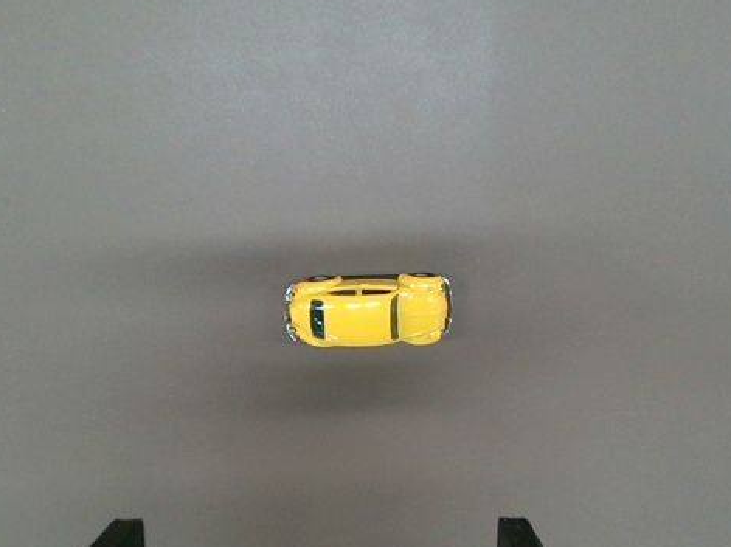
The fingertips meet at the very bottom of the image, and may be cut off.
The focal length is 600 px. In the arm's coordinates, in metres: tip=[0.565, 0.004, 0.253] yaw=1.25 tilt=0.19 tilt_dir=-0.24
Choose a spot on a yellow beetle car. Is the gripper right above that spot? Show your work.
Yellow beetle car: at (367, 309)
Going straight down, the gripper lands at: (337, 302)
Offset right in the picture ≈ 0.018 m
Offset up in the picture ≈ -0.004 m
Picture right, in the arm's axes = (cos(yaw), sin(yaw)) = (cos(1.25), sin(1.25)) = (0.315, 0.949)
Picture up, in the arm's axes = (-sin(yaw), cos(yaw)) = (-0.949, 0.315)
Move = offset right * picture right + offset up * picture up = 0.018 * (0.315, 0.949) + (-0.004) * (-0.949, 0.315) = (0.009, 0.016) m
New position = tip + move = (0.565, 0.004) + (0.009, 0.016) = (0.574, 0.020) m
Distance to move = sqrt(0.009^2 + 0.016^2) = 0.018 m
Lined up (within 0.02 m)? 0.018 < 0.02, so yes
